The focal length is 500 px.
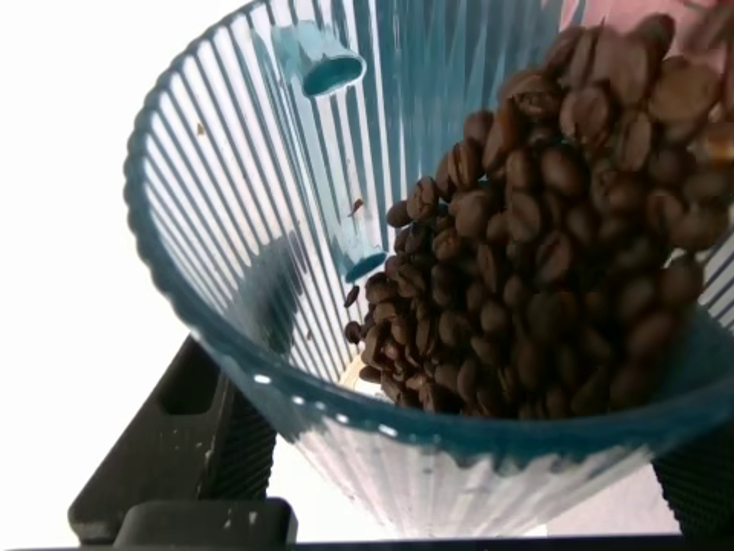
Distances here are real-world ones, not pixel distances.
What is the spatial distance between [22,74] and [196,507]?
0.363 m

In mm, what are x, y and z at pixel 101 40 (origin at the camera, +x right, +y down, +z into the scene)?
(-169, -150, 326)

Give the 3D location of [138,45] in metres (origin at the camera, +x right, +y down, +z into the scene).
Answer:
(-0.147, -0.149, 0.329)

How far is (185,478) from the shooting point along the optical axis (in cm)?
7.0

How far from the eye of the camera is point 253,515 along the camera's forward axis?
6.2 cm

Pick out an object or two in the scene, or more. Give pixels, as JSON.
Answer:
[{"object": "brown beans", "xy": [568, 276]}, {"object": "ribbed grey-blue cup", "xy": [308, 230]}]

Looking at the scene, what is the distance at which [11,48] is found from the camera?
32.2 cm

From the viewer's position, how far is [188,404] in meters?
0.081

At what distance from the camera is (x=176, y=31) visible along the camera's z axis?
0.329 meters

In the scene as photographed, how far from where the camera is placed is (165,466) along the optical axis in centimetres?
7.1

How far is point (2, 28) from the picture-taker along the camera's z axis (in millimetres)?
319

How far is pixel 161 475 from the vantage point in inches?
2.75
